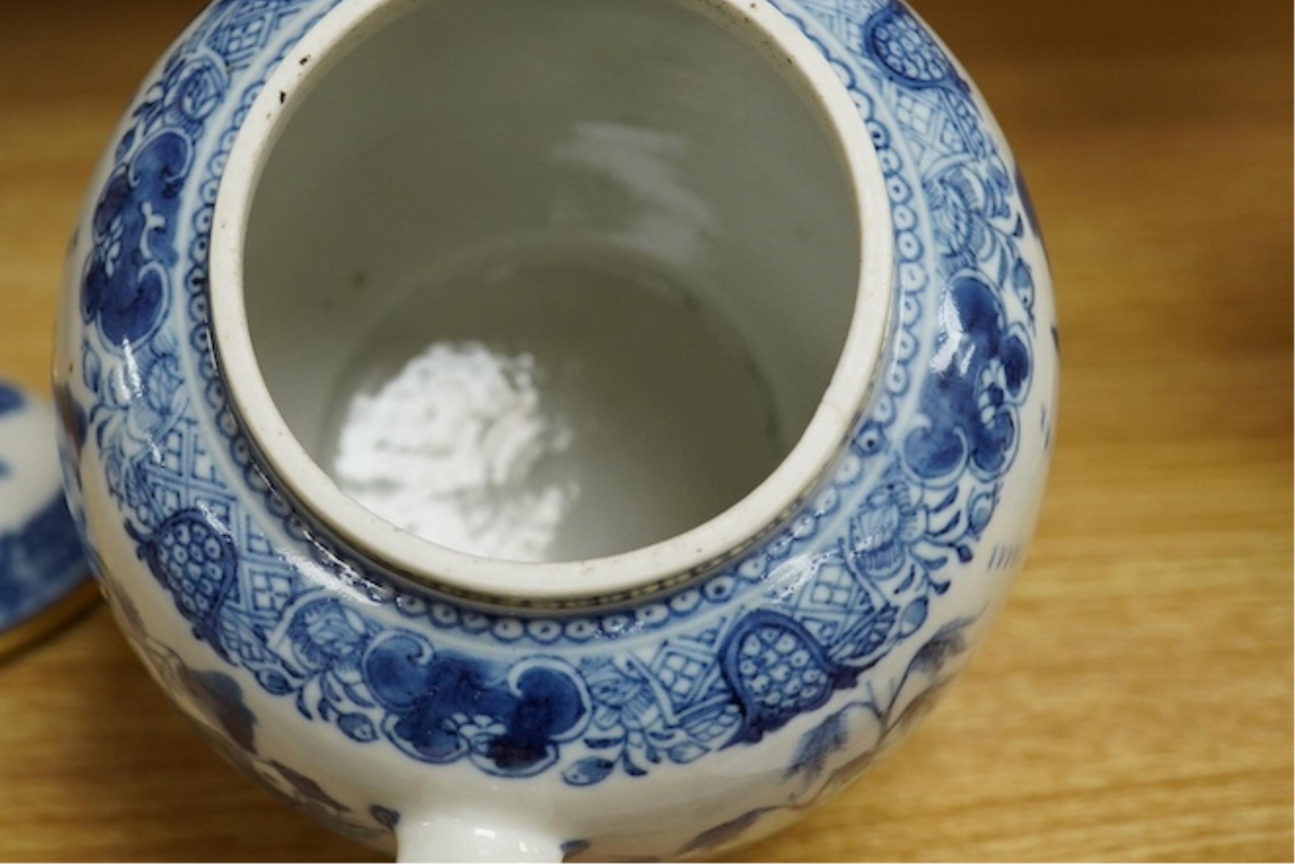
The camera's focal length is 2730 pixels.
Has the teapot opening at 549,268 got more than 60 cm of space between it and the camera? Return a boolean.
False

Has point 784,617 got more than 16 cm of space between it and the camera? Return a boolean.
True

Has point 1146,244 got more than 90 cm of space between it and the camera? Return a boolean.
False

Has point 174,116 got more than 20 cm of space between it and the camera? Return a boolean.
True

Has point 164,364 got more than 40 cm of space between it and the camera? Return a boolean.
False

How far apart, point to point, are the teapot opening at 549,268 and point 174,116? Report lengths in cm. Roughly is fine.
9 cm

